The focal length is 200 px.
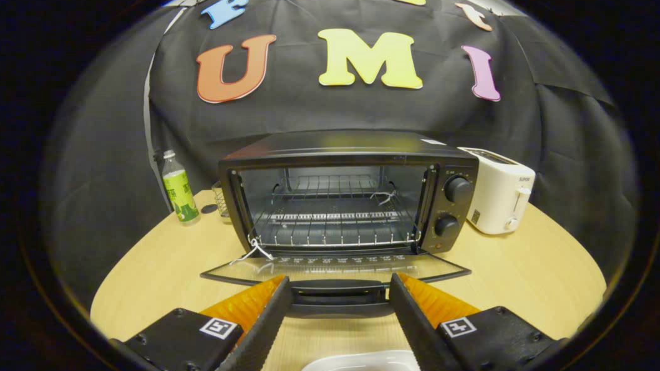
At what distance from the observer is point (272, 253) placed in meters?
0.295

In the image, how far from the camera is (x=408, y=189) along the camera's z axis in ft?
1.003

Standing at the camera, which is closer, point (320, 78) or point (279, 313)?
point (279, 313)

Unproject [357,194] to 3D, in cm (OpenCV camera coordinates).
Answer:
(6.2, 2.2, 45.4)

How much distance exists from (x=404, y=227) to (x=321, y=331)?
0.719ft

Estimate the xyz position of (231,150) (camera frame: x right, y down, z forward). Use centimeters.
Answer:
(-32.6, -13.9, 61.3)

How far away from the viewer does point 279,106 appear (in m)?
0.582

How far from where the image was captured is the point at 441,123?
1.942 ft

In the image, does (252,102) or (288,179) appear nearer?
(288,179)

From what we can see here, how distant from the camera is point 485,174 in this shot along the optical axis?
313 millimetres

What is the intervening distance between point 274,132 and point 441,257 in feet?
1.895

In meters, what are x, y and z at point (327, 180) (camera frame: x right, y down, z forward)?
(-0.007, -0.013, 0.468)

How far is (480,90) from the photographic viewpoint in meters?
0.531

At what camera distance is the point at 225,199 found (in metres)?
0.242

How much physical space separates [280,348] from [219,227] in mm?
344

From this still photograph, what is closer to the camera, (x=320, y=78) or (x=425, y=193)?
(x=425, y=193)

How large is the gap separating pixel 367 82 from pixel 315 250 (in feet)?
1.907

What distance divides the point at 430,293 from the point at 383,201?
1.069 ft

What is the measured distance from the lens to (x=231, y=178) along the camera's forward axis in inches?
9.13

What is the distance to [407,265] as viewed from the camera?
280 mm

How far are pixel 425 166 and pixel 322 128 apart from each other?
436 millimetres

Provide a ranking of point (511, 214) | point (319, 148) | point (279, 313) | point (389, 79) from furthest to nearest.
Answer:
point (389, 79), point (511, 214), point (319, 148), point (279, 313)

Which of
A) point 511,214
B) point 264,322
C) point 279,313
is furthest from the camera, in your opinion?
point 511,214
